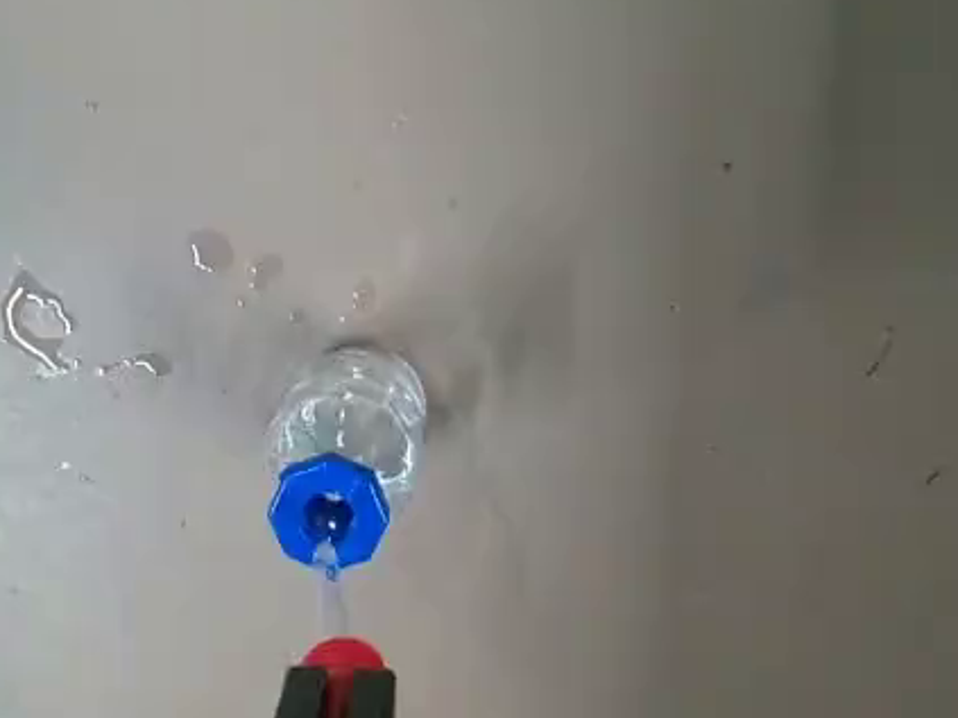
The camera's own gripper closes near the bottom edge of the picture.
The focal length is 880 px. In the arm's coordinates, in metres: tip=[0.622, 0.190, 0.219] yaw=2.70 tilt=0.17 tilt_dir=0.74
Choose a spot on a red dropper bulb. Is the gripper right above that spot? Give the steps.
Red dropper bulb: pixel (338, 657)
Going straight down, the gripper lands at: (393, 456)
Offset right in the picture ~ -0.001 m
Offset up in the picture ~ 0.009 m, ignoring height (the point only appears below the landing spot because of the viewpoint)
Picture right, in the arm's axes = (cos(yaw), sin(yaw)) = (cos(2.70), sin(2.70)) = (-0.904, 0.427)
Picture up, in the arm's axes = (-sin(yaw), cos(yaw)) = (-0.427, -0.904)
Move = offset right * picture right + offset up * picture up = -0.001 * (-0.904, 0.427) + 0.009 * (-0.427, -0.904) = (-0.003, -0.009) m
Goal = tip + move = (0.622, 0.190) + (-0.003, -0.009) = (0.619, 0.181) m
Distance to move = sqrt((-0.003)**2 + (-0.009)**2) = 0.009 m
Lined up (within 0.02 m)? 0.009 < 0.02, so yes
